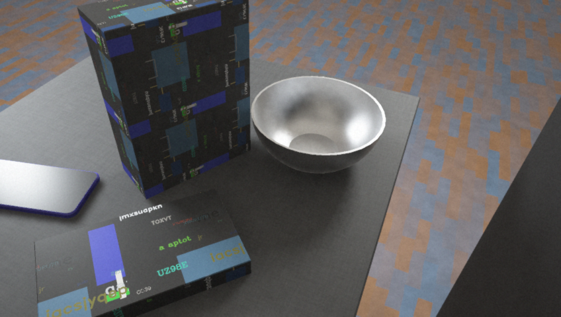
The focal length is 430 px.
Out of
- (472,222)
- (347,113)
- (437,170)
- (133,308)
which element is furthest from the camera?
(437,170)

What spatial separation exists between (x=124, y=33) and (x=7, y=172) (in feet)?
0.914

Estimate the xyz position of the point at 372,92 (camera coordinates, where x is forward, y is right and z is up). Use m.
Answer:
(0.711, 0.154, 0.110)

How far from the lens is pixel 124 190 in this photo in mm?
524

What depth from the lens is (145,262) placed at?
421 mm

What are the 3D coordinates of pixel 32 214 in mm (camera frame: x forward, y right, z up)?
(491, -286, -65)

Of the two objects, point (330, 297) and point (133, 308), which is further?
point (330, 297)

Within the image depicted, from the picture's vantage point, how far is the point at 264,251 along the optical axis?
46.4 cm

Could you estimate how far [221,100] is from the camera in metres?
0.502

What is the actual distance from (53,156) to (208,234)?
267 millimetres

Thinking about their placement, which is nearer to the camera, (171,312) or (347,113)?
(171,312)

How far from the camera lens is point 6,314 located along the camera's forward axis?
1.316 feet

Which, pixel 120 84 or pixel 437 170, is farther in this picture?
pixel 437 170

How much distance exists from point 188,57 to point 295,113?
0.719ft

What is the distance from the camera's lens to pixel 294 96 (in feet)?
2.030

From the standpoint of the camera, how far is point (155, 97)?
442 mm

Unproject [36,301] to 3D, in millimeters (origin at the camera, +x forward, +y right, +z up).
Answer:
(412, -237, -139)

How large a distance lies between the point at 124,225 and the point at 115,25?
0.206m

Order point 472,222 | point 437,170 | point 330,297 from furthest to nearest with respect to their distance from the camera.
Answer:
point 437,170
point 472,222
point 330,297

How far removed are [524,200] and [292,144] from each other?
0.371m

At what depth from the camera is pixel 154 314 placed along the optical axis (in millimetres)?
406

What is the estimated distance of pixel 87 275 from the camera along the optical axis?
0.408m

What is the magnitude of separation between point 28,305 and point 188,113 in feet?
0.812
